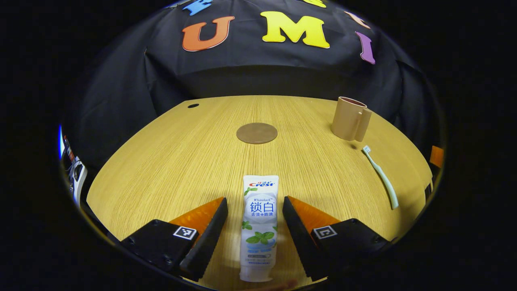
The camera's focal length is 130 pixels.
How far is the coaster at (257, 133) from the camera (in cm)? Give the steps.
Actual size ≈ 8.4 cm
Opposite edges: (236, 133), (277, 133)
Size in pixels = 277 - 236 = 41 px
Distance = focal length × actual size / size in pixels = 130 × 8.4 / 41 = 26.6 cm
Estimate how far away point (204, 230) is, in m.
0.076
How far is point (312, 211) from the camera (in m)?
0.100
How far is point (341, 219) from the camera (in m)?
0.106
